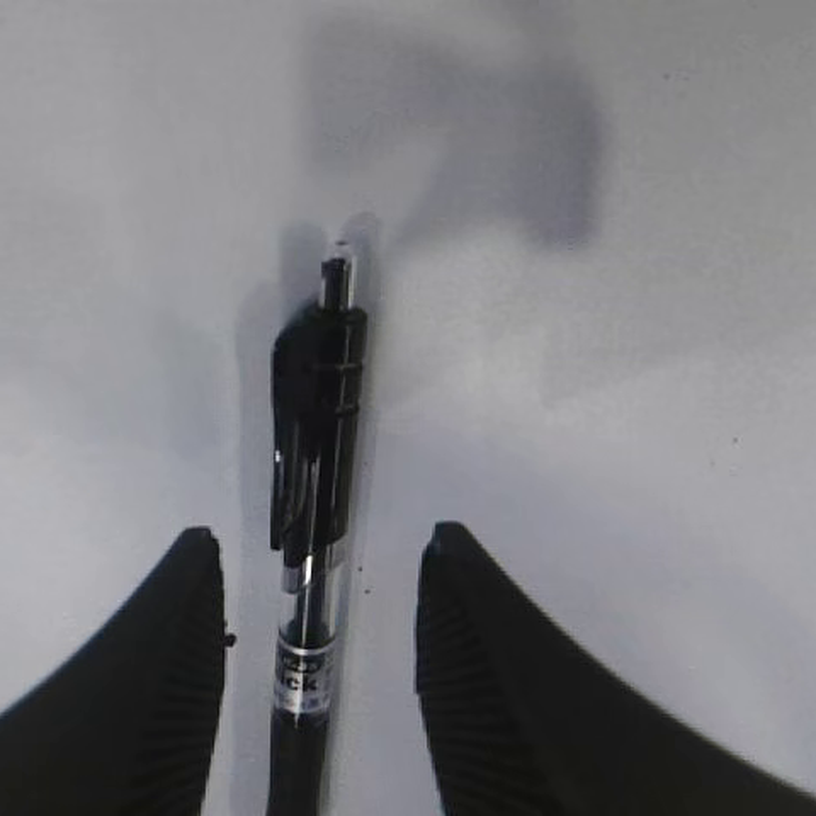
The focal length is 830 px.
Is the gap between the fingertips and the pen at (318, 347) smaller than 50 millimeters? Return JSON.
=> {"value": true}
